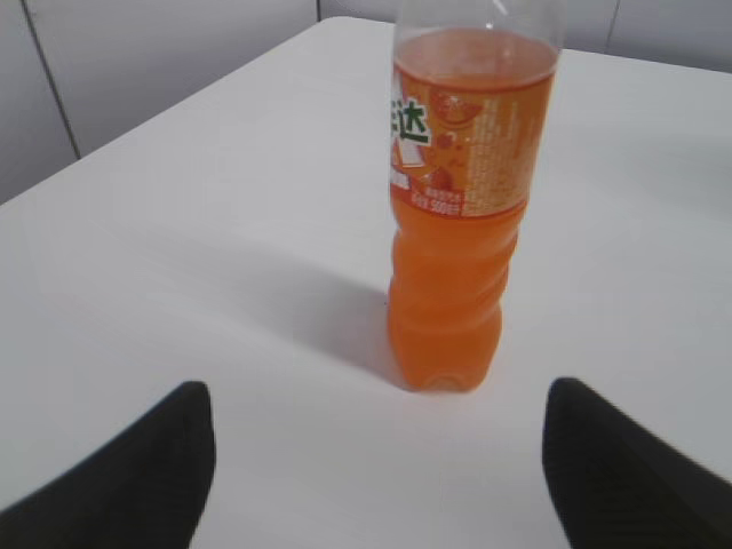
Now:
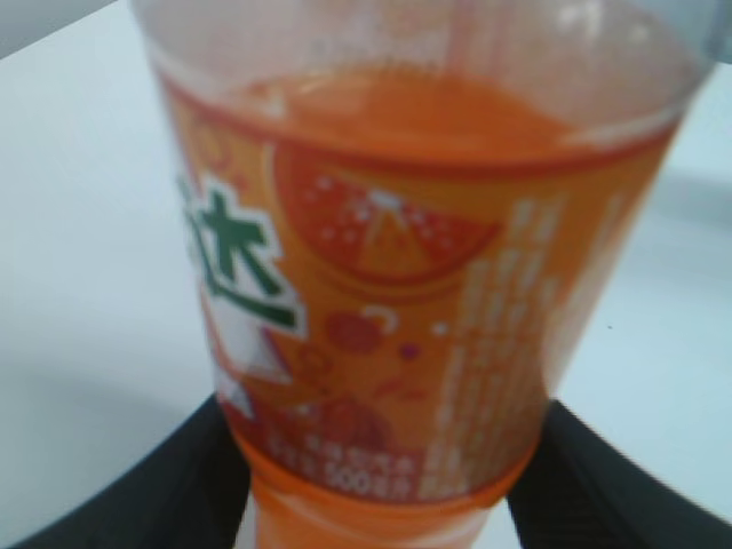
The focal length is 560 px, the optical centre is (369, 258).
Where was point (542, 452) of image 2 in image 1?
on the gripper
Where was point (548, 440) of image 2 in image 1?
on the gripper
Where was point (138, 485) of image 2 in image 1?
on the gripper
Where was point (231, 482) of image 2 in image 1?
on the gripper
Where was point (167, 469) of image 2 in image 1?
on the gripper
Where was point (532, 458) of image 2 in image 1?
on the gripper
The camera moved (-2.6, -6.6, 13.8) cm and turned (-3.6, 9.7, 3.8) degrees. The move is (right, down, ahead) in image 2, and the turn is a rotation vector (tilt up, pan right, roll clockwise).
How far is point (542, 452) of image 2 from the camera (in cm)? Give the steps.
Same point in image 1: it moves with the camera, so can't triangulate
Depth ≈ 9.7 cm
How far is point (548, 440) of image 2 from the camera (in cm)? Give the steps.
Same point in image 1: it moves with the camera, so can't triangulate
Depth ≈ 9.4 cm
